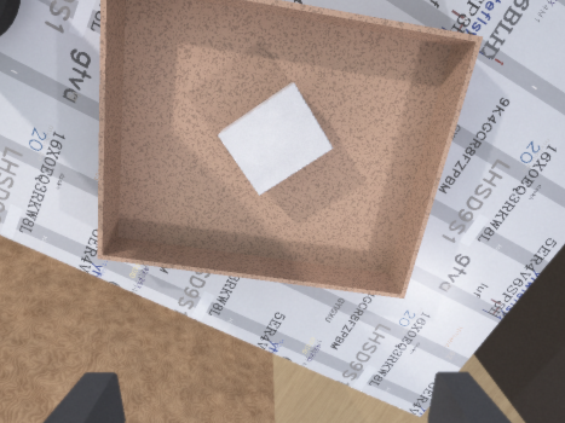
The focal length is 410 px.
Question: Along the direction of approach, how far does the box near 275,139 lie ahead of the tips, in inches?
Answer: Close to 9.0 in.

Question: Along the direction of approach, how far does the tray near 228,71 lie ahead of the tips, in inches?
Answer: Close to 10.3 in.

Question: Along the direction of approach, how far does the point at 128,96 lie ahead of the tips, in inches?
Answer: Close to 10.2 in.

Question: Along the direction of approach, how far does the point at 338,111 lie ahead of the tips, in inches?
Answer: Close to 10.4 in.

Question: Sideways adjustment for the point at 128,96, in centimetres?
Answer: Maybe 11.3 cm to the left.

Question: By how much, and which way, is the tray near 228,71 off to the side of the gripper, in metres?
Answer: From here, 0.036 m to the left.

